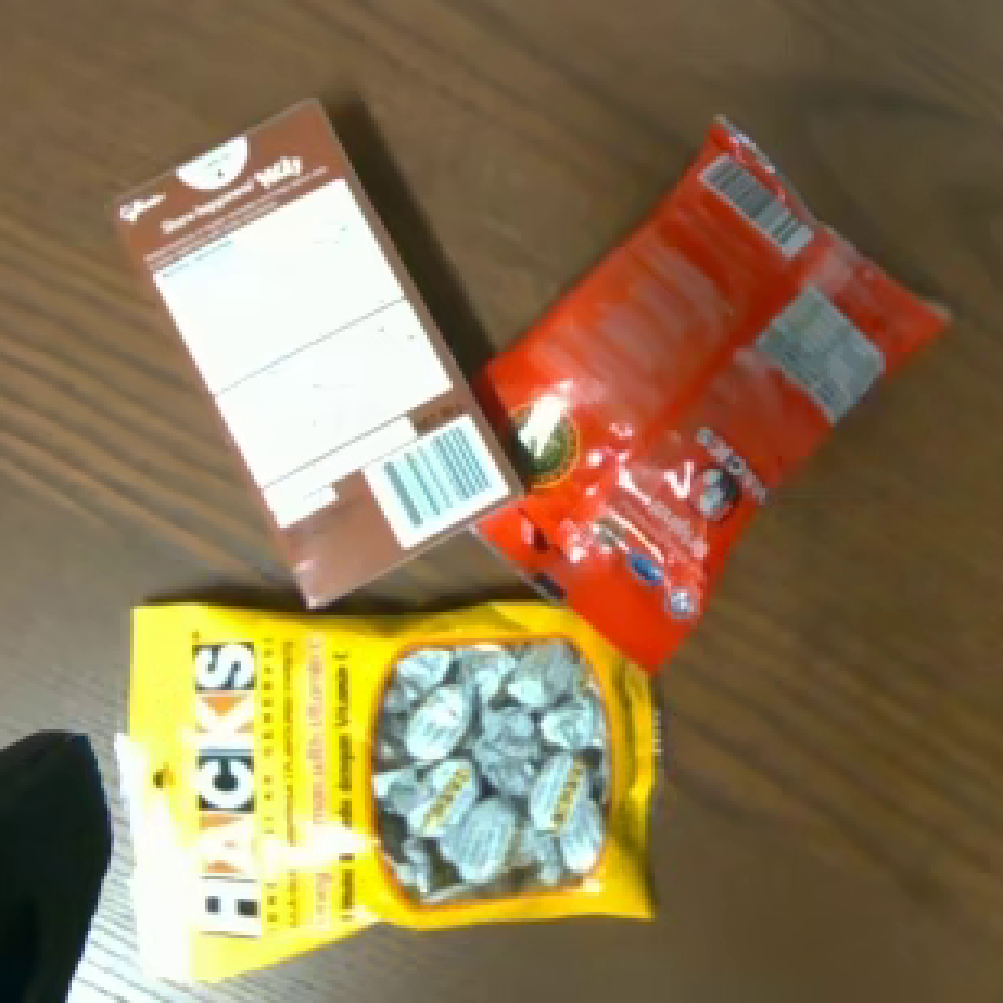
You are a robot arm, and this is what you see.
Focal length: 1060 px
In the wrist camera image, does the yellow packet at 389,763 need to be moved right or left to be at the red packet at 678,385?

right

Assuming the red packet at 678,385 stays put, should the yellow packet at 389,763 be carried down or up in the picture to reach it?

up

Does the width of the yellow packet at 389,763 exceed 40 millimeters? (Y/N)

Y

